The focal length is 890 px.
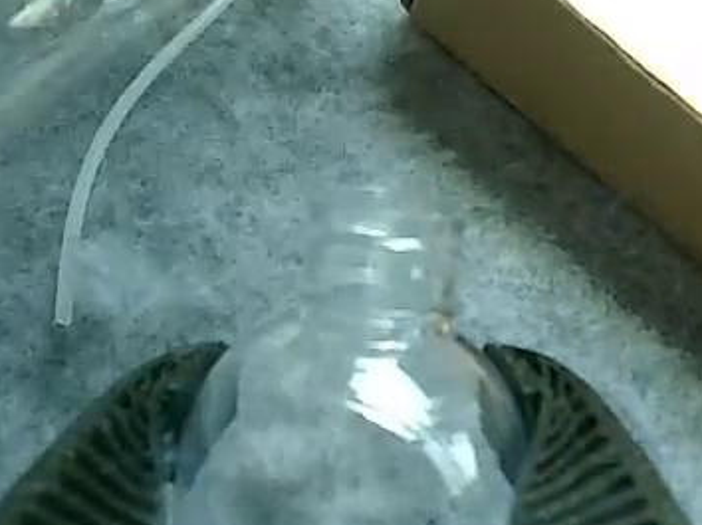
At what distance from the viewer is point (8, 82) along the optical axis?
19.5cm

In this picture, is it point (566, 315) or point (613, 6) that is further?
point (613, 6)

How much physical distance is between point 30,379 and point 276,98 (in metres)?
0.078

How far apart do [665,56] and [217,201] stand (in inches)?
4.53

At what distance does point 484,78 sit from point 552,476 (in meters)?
0.125

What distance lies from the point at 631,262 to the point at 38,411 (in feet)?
0.401

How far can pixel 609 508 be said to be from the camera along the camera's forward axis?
0.091 meters

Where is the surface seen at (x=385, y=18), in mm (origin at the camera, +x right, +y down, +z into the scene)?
(8, -59, 212)

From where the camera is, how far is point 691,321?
186 millimetres

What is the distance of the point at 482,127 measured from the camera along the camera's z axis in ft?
0.662

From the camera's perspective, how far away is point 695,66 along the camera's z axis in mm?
214

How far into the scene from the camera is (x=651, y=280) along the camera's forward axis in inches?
7.45

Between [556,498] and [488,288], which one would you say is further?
[488,288]

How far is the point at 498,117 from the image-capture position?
0.667 feet

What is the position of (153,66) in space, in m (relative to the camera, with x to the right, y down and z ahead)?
(-0.043, -0.043, 0.193)

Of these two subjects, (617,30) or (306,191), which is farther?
(617,30)

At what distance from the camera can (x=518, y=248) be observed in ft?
0.622
